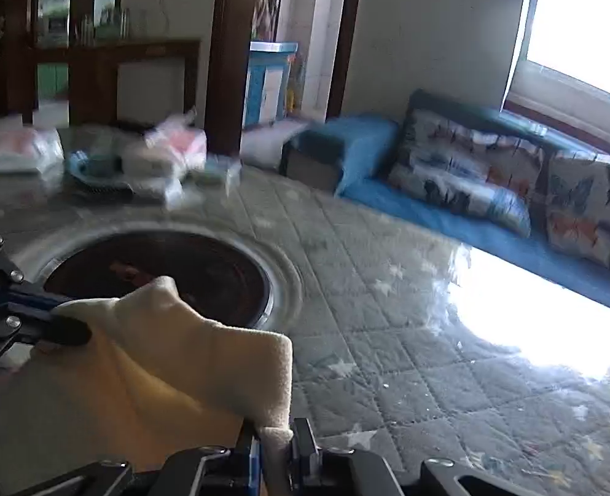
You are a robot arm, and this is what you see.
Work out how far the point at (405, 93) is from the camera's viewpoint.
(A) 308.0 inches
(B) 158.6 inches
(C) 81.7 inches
(C) 81.7 inches
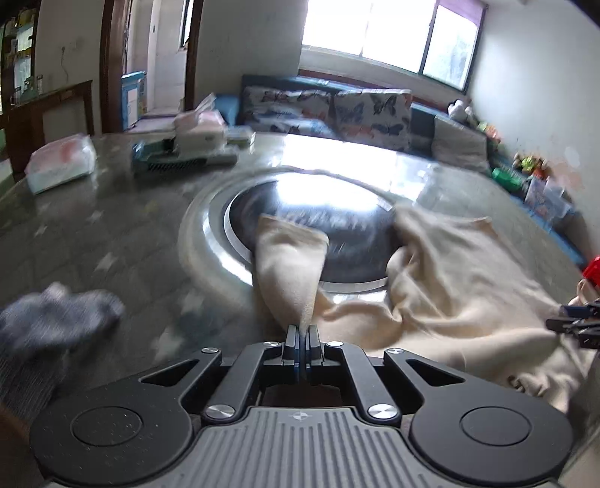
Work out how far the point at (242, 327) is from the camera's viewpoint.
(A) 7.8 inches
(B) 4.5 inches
(A) 7.8 inches
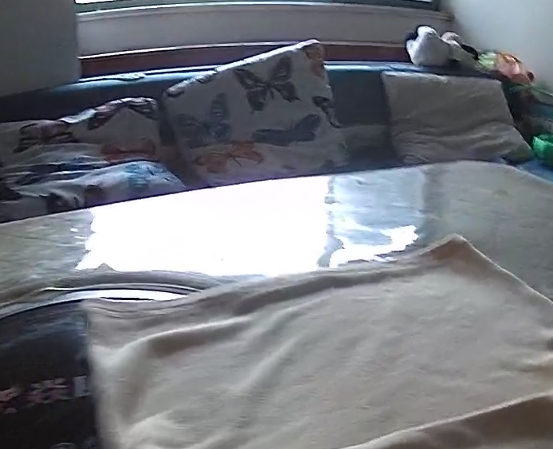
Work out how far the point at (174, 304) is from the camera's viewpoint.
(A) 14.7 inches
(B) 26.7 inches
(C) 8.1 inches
(A) 14.7 inches
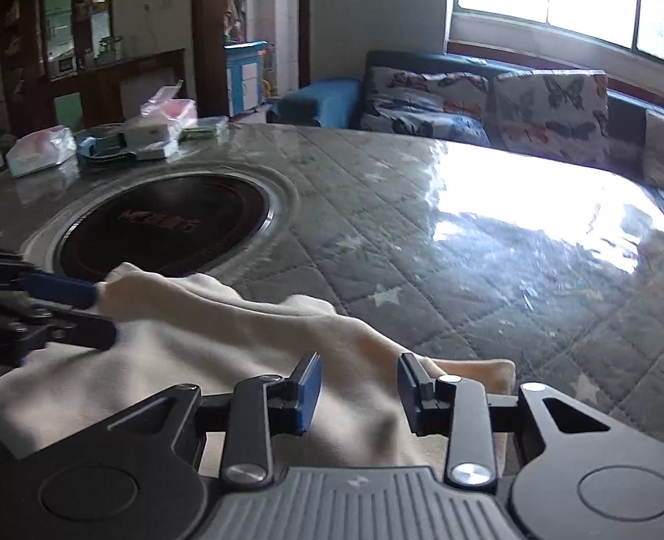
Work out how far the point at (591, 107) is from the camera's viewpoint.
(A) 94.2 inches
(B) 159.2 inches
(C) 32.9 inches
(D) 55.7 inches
(D) 55.7 inches
